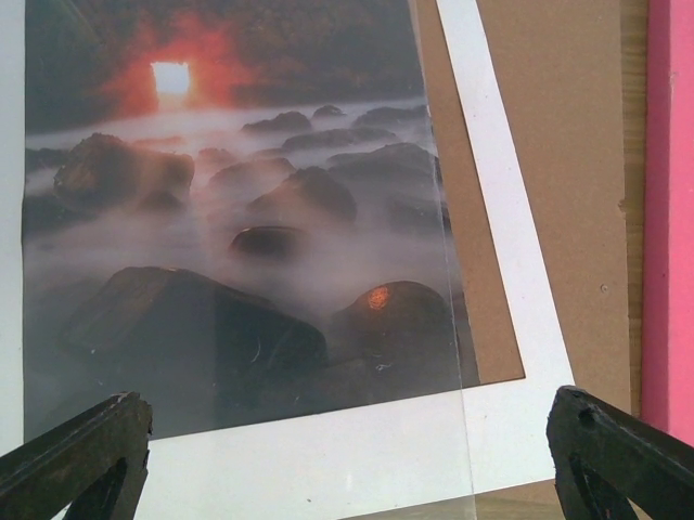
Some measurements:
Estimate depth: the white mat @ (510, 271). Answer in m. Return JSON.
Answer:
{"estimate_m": 0.236}
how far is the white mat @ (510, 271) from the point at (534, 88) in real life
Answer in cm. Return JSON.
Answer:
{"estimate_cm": 11.9}
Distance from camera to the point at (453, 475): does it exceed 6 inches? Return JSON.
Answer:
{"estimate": true}
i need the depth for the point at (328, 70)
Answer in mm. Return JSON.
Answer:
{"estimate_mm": 258}
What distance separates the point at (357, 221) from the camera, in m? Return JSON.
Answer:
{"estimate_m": 0.238}
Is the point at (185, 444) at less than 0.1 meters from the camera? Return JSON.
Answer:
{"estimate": false}
